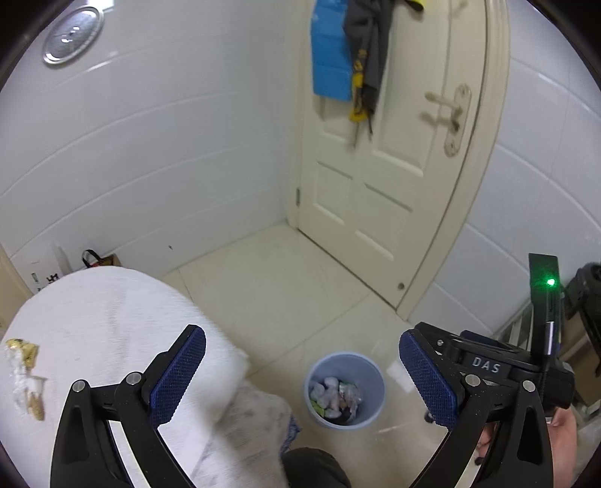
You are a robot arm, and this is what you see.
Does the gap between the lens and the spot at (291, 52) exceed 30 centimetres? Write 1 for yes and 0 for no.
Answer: 1
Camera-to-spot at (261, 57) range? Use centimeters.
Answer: 66 centimetres
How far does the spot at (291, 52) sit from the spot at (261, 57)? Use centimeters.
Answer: 13 centimetres
